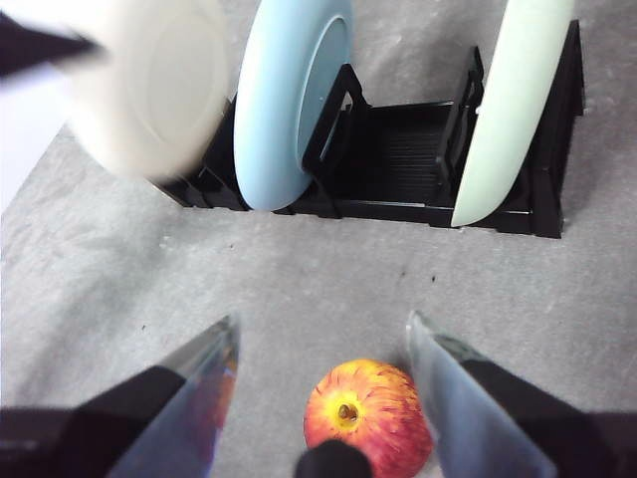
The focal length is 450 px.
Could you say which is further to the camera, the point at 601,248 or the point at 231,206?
the point at 231,206

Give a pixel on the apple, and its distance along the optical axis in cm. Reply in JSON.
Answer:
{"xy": [365, 410], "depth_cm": 24.7}

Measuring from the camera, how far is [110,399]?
81mm

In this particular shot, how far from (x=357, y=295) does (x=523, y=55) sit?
0.723 ft

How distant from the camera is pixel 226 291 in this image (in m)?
0.431

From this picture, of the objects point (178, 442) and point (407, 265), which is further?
point (407, 265)

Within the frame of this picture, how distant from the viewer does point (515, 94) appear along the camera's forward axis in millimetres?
194

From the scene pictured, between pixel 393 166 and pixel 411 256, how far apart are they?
9.0cm

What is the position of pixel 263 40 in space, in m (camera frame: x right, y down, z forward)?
(-0.036, -0.113, 0.259)

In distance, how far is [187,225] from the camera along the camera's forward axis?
1.671 ft

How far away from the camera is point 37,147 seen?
0.805m

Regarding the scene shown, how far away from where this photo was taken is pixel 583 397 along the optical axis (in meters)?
0.257

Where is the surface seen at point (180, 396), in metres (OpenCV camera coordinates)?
(-0.028, 0.030, 0.086)

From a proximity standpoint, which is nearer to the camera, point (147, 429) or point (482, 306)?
point (147, 429)

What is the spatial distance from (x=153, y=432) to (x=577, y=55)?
330 millimetres

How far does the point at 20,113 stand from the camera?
776 mm

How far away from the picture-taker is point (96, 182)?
66.1 centimetres

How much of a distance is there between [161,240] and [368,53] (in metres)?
0.317
